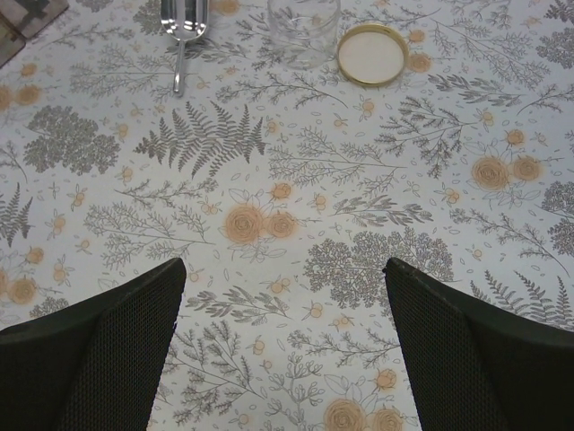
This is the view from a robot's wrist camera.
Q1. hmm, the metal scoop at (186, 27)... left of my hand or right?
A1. Left.

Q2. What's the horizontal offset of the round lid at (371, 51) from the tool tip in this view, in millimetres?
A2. Right: 104 mm.

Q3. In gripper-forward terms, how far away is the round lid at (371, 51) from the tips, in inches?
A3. Approx. 14.1 in.

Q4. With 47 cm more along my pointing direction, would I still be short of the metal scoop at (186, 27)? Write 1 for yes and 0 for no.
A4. 0

